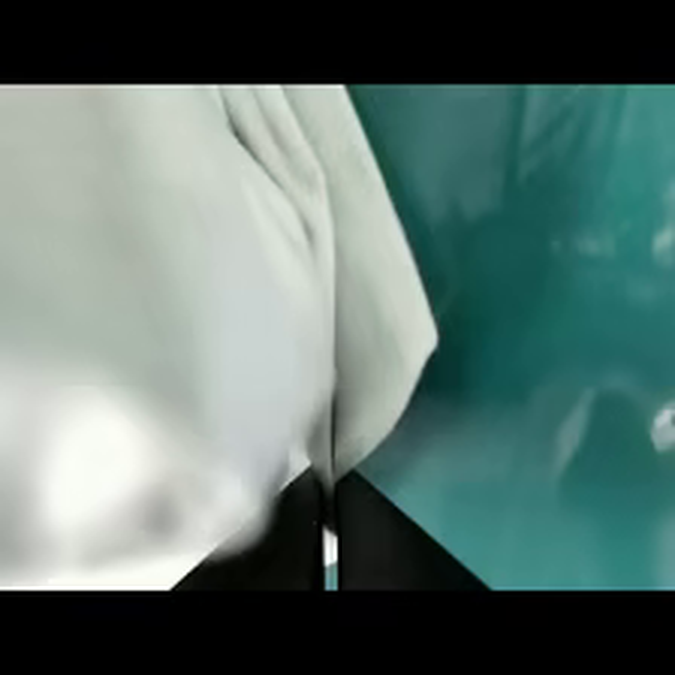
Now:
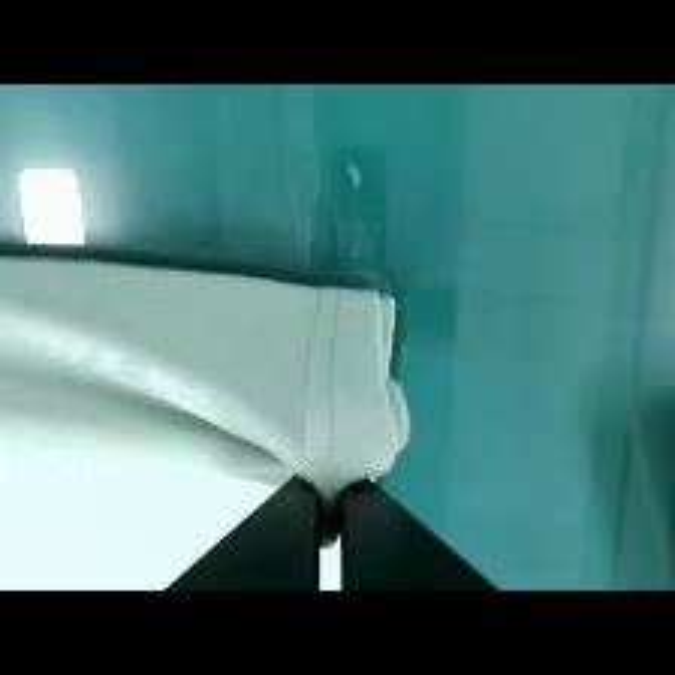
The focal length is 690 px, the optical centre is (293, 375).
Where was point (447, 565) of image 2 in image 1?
on the gripper
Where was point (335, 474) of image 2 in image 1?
moved
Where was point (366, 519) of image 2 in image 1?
on the gripper
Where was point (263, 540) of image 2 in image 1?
on the gripper
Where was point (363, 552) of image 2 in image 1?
on the gripper
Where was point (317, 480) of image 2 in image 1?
moved
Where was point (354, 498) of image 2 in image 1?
on the gripper
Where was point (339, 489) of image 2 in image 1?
on the gripper
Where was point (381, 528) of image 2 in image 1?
on the gripper
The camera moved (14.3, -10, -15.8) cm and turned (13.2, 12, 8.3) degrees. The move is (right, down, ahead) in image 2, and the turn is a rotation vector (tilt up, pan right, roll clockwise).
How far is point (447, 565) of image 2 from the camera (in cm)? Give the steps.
Same point in image 1: it moves with the camera, so can't triangulate
Estimated depth ≈ 11.2 cm
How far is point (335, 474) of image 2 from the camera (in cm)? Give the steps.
Same point in image 1: it moved, so can't triangulate
Estimated depth ≈ 15.7 cm
